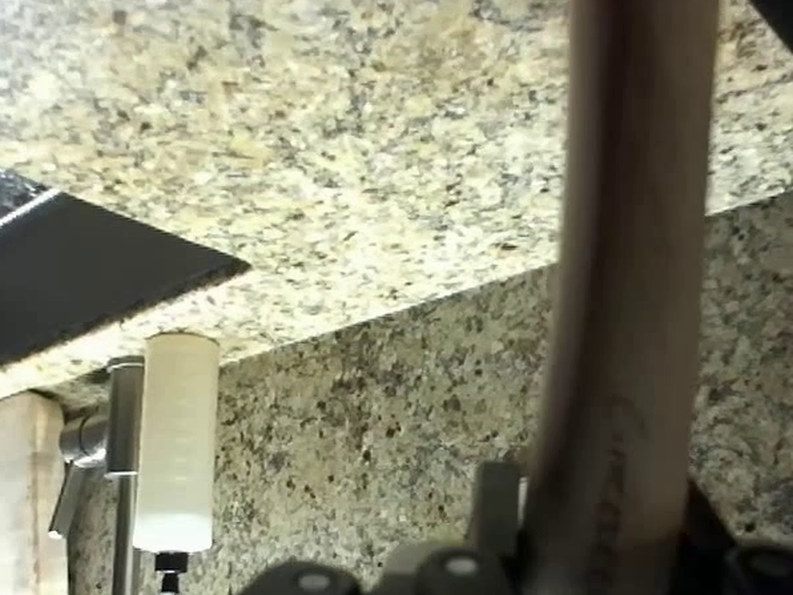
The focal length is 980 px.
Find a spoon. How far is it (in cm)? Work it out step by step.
Pixel: (632, 214)
Endpoints: (555, 301), (700, 314)
Apparent size = √((700 - 555)² + (314 - 301)²) = 146 px
True size ≈ 2.0 cm
Distance from the camera = focal length · true size / apparent size = 980 · 2.0 / 146 = 13.4 cm
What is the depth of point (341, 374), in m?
0.796
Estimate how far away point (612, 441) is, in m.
0.138
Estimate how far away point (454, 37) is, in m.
0.433
